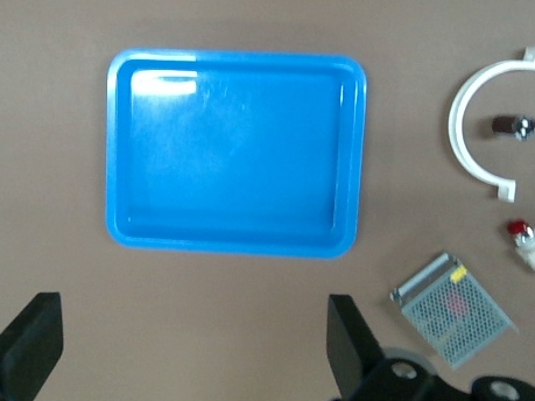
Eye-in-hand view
Can I get the width of the blue tray at pixel [236, 146]?
33.2 cm.
How far off is the blue tray at pixel [236, 146] from whoever took this picture?
61.7 cm.
